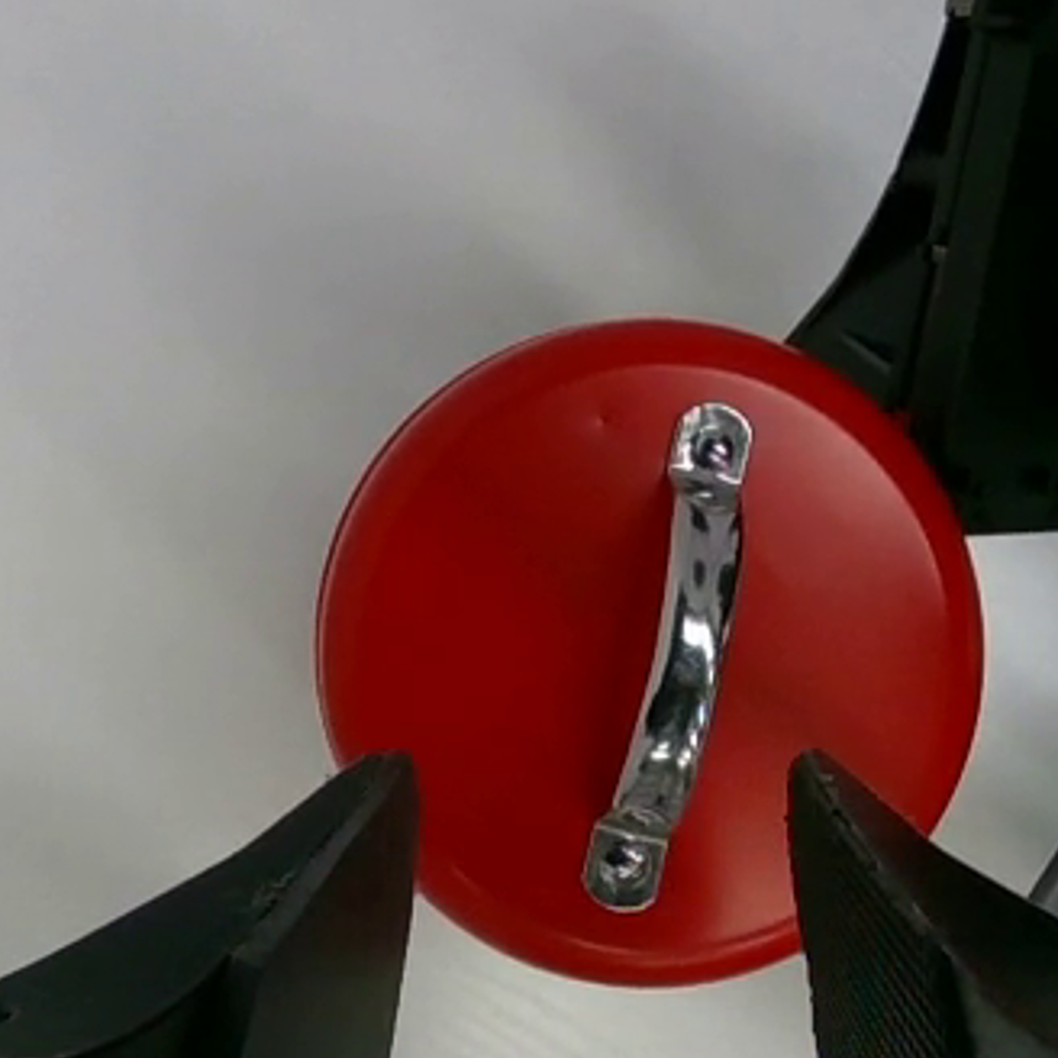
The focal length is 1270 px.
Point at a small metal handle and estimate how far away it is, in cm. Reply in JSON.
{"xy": [678, 649], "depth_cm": 17.8}
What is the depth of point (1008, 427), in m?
0.220
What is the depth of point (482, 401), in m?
0.184
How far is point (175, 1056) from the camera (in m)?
0.071
